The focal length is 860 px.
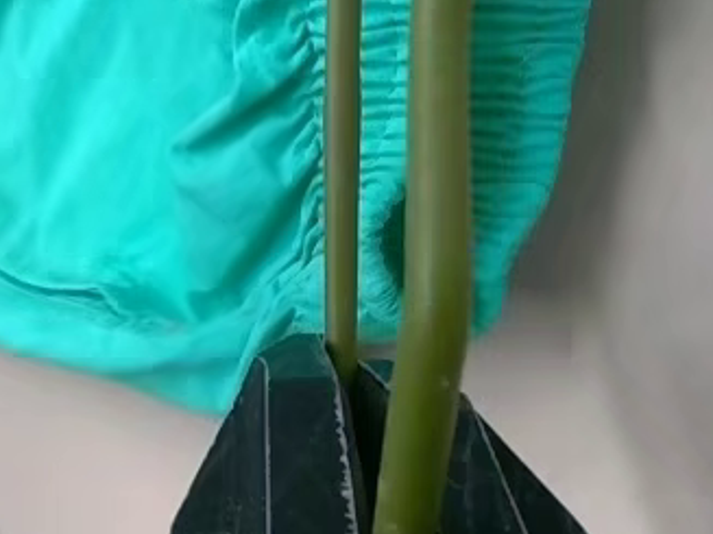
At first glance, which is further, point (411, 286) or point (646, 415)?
point (646, 415)

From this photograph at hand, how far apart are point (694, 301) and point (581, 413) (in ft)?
0.082

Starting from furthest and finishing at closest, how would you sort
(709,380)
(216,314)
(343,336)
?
(216,314), (709,380), (343,336)

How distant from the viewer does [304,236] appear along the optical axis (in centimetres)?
16.5

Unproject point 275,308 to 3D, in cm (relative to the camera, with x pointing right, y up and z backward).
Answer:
(-1.5, -0.8, -16.1)

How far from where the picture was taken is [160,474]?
18.9cm

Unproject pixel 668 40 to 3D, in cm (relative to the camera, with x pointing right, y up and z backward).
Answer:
(4.9, 3.6, -14.4)

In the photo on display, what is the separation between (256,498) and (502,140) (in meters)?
0.086

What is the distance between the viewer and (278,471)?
0.067 m

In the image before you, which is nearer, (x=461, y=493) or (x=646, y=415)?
(x=461, y=493)

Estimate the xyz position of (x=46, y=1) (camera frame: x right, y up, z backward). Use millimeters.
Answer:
(-83, 72, -231)

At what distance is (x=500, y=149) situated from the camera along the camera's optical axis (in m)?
0.137

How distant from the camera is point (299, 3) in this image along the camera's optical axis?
158 millimetres

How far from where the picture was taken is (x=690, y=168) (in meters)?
0.141

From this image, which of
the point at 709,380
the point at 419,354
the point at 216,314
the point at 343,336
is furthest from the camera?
the point at 216,314

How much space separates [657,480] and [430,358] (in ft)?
0.308

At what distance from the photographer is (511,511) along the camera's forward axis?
66mm

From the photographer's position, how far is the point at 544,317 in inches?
5.89

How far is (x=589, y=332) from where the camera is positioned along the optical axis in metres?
0.146

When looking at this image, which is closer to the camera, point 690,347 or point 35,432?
point 690,347

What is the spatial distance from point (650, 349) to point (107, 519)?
0.421ft
